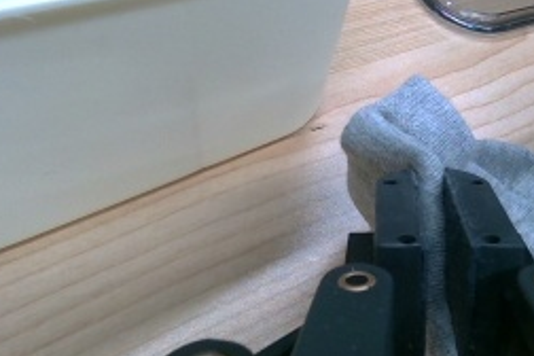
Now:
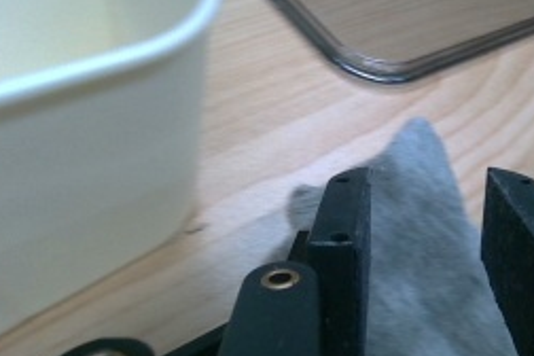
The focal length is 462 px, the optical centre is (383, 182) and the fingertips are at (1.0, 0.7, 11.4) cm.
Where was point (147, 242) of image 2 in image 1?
[283, 128]
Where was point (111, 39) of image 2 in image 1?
out of view
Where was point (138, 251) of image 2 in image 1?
[276, 134]
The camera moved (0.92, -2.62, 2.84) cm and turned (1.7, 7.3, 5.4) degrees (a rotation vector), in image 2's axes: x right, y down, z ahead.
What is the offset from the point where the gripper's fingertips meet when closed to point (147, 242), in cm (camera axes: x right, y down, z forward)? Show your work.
In image 1: (283, 128)
Lens distortion: small
Without the rotation = (283, 128) rotated by (-1.7, -7.3, -5.4) degrees = (216, 153)
Disparity in y = 153 - 242 = -89 px
Pixels from centre = 153 - 182 = -29 px
Depth = (focal length · move down - pixels from centre · move ahead) / disparity = (462 · (-2.62) - (-29) · 2.84) / (-89) = (-1210.44 - (-82.36)) / (-89) = -1128.08 / (-89) = 12.7 cm
Right of the camera = (x - centre x) · depth / focal length = (147 - 383) · 12.7 / 462 = -6.5 cm
Down from the camera = (y - centre y) · depth / focal length = (242 - 182) · 12.7 / 462 = 1.6 cm
From the fingertips = (right, down, depth) - fingertips = (-6.5, 1.6, 12.7) - (1.0, 0.7, 11.4) = (-7.5, 0.9, 1.3) cm
Would closing now pinch that exact spot? no
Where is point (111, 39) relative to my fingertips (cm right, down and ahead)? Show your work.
In image 1: out of view, so can't triangulate
Depth by eye ≈ 13.9 cm
Right of the camera ≈ -8.3 cm
Down from the camera ≈ -4.4 cm
From the fingertips = (right, down, depth) - fingertips = (-8.3, -4.4, 13.9) - (1.0, 0.7, 11.4) = (-9.3, -5.1, 2.5) cm
Would closing now pinch that exact spot? no
